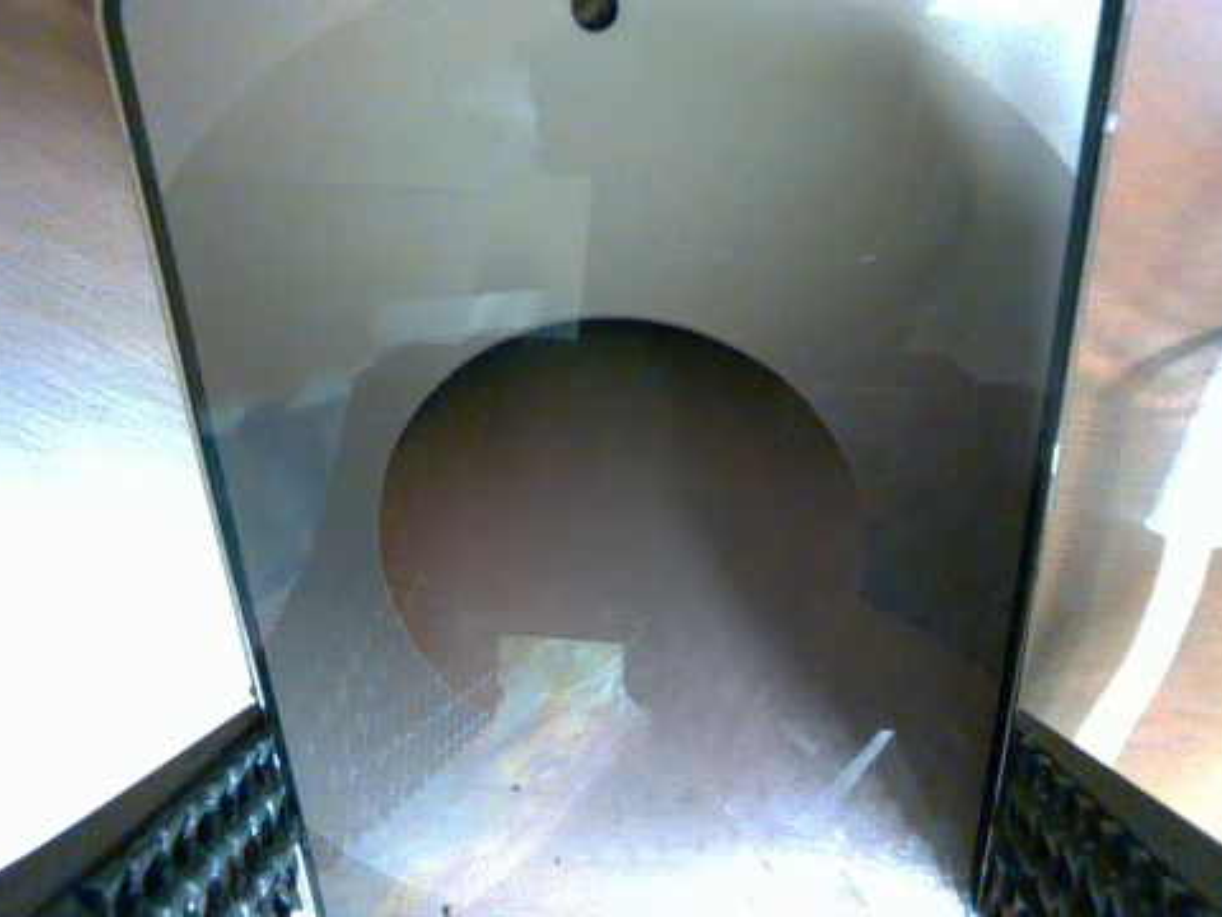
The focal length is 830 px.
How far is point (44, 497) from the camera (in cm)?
14.7
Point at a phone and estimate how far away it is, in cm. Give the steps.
Position in the image: (619, 258)
Opposite edges: (204, 457), (1052, 457)
Span in pixels = 1052 - 204 = 848 px
Actual span ~ 7.9 cm
Depth = focal length * actual span / span in pixels = 830 * 7.9 / 848 = 7.7 cm
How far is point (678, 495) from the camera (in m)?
0.078
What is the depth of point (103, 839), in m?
0.064
